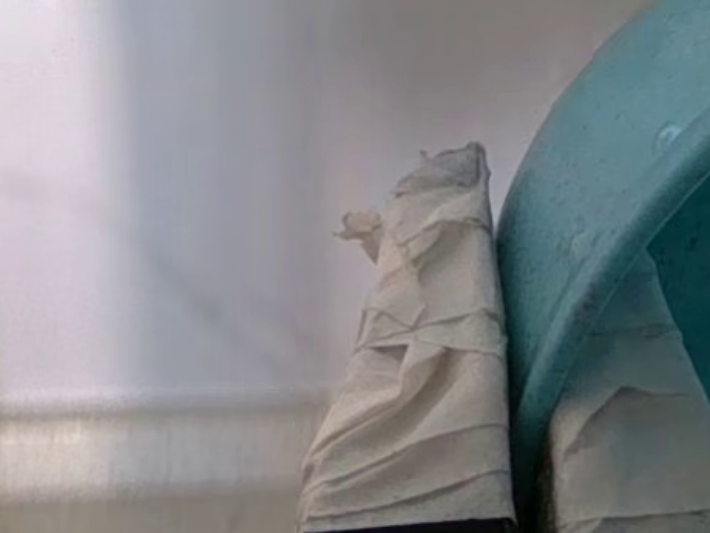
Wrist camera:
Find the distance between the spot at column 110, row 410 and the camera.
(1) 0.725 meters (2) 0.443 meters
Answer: 2
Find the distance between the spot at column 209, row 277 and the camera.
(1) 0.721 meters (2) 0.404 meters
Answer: 2
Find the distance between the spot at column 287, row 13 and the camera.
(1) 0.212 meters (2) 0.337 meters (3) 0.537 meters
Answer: 2
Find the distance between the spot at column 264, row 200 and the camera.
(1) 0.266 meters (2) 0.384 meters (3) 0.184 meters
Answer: 2
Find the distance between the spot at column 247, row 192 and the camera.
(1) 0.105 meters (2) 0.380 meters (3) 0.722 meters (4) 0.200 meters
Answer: 2
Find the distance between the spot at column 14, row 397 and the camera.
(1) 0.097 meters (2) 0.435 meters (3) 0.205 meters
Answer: 2
